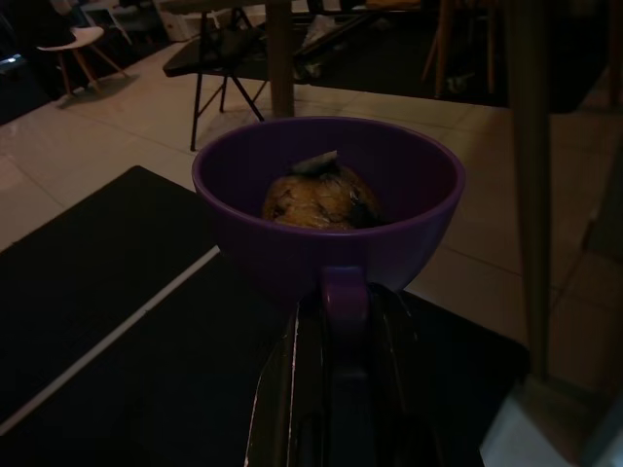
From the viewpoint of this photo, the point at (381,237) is 105 millimetres away.
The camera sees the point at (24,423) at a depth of 829 millimetres.
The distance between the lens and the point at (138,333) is 941 millimetres.
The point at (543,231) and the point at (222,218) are 534 millimetres apart.
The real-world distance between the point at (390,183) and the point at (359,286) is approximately 100 millimetres.
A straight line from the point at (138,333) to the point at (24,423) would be 272 millimetres long.
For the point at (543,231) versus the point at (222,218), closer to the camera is the point at (222,218).
